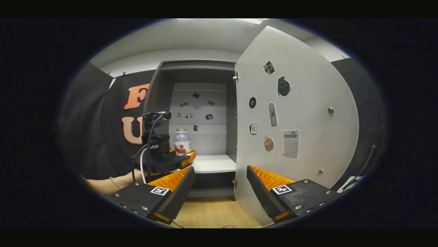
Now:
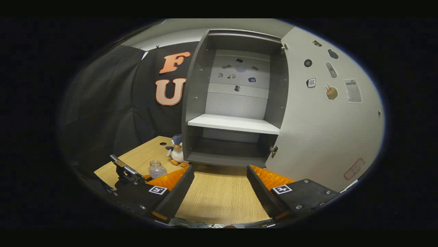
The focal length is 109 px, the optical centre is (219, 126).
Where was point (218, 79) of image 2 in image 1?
[177, 120]
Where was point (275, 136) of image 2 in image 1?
[234, 173]
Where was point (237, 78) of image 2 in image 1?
[195, 116]
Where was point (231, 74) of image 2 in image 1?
[188, 113]
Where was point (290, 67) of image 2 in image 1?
[238, 106]
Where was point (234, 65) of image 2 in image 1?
[191, 101]
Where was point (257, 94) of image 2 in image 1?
[215, 131]
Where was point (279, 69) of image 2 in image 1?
[233, 103]
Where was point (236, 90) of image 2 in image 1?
[194, 129]
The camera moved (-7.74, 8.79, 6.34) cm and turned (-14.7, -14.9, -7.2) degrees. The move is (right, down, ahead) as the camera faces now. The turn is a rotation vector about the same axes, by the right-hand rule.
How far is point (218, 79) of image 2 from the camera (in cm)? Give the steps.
In image 1: (177, 120)
Lens distortion: too large to triangulate
Estimated depth ≈ 70.0 cm
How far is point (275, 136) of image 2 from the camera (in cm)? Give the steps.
In image 1: (234, 173)
Lens distortion: too large to triangulate
Estimated depth ≈ 44.8 cm
